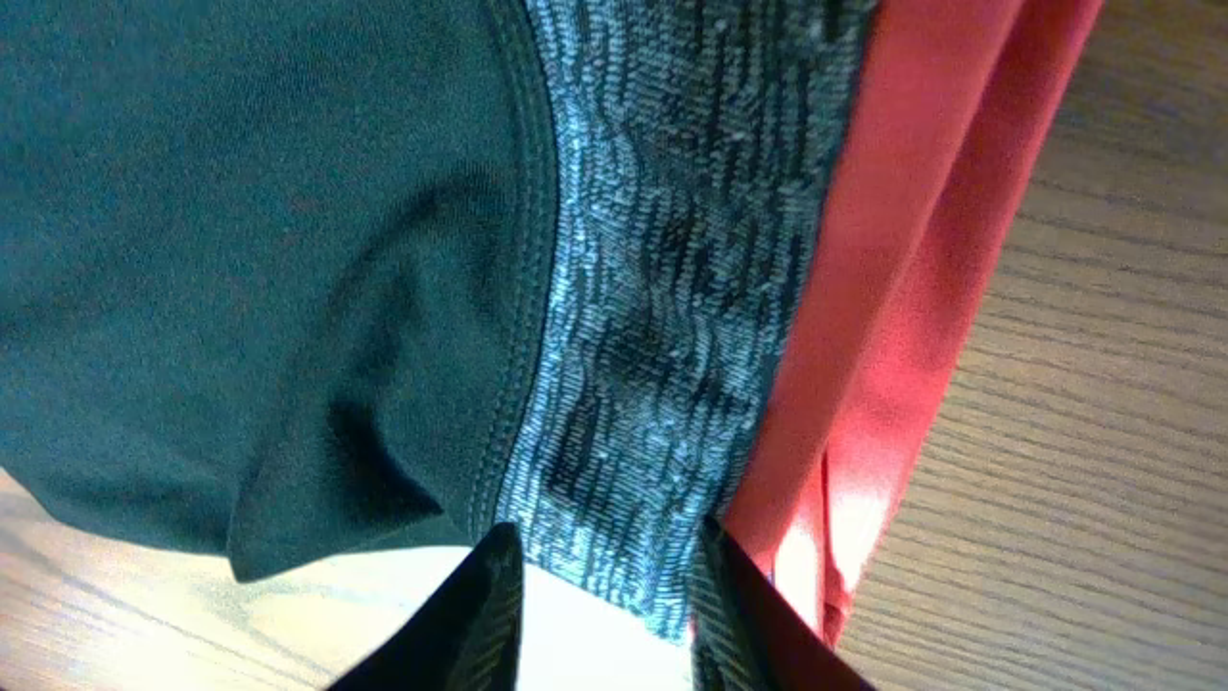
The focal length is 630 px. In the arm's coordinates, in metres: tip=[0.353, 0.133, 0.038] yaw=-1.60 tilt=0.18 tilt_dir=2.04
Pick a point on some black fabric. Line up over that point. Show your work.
Black fabric: at (279, 156)
Where the gripper would land: (645, 393)
Gap right in the image ≈ -0.074 m
Gap up in the image ≈ 0.049 m
Image right, in the arm's axes = (cos(yaw), sin(yaw)) = (cos(-1.60), sin(-1.60)) = (-0.029, -1.000)
Image up, in the arm's axes = (-sin(yaw), cos(yaw)) = (1.000, -0.029)
Move = gap right · image right + gap up · image up = -0.074 · (-0.029, -1.000) + 0.049 · (1.000, -0.029) = (0.051, 0.073) m
New position = tip + move = (0.353, 0.133) + (0.051, 0.073) = (0.404, 0.206) m
Length of the move = √(0.051² + 0.073²) = 0.089 m
Lined up to begin with (within 0.02 m)? 0.089 ≥ 0.02, so no
